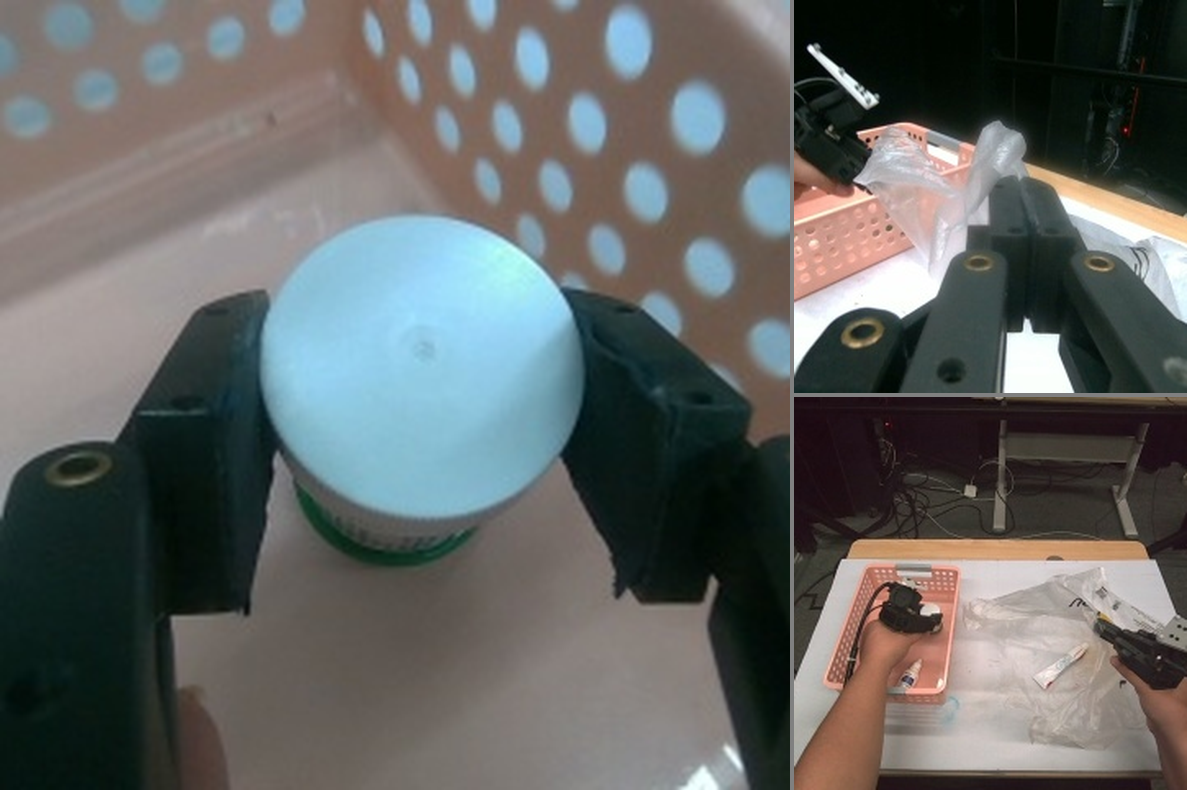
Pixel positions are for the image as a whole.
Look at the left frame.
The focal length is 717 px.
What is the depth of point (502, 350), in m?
0.082
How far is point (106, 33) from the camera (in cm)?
13.8
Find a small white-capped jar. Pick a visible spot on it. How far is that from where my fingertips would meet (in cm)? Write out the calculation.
Where the fingertips would meet: at (408, 365), depth: about 10.8 cm
Small white-capped jar: at (423, 373), depth: about 8.0 cm
Forward = object depth - fingertip depth = 8.0 - 10.8 = -2.8 cm
Right of the fingertips: about 0.1 cm
Down from the fingertips: about 0.2 cm
Straight-line distance = sqrt(forward^2 + right^2 + down^2) = sqrt((-2.8)^2 + 0.1^2 + 0.2^2) = 2.8 cm
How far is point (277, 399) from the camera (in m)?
0.082
